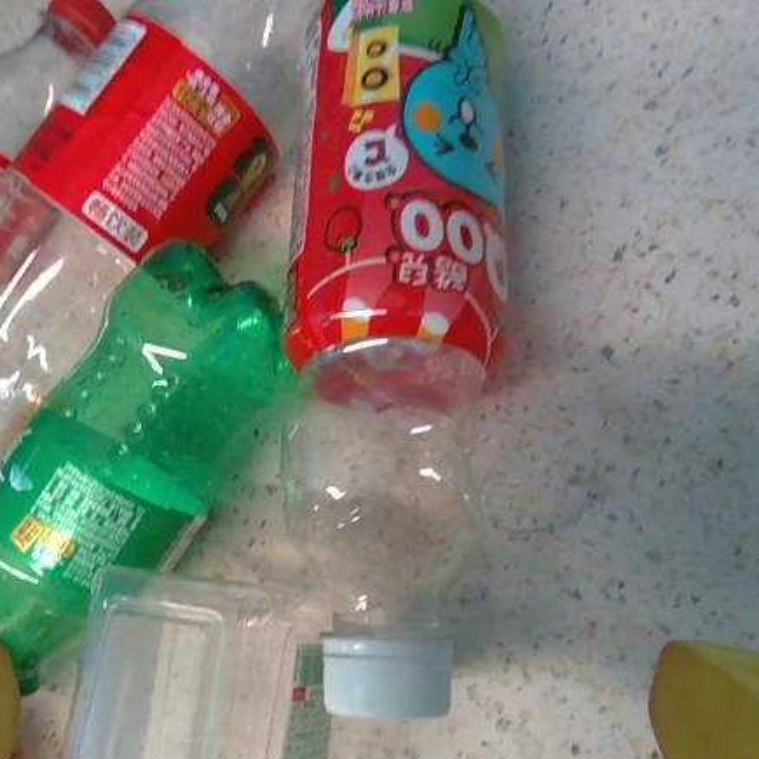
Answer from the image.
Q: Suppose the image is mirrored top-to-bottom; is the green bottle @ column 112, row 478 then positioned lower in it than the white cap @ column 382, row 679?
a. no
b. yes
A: b
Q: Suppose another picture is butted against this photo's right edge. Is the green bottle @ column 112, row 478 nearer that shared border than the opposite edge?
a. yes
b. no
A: b
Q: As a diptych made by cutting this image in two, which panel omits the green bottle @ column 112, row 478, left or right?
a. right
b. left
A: a
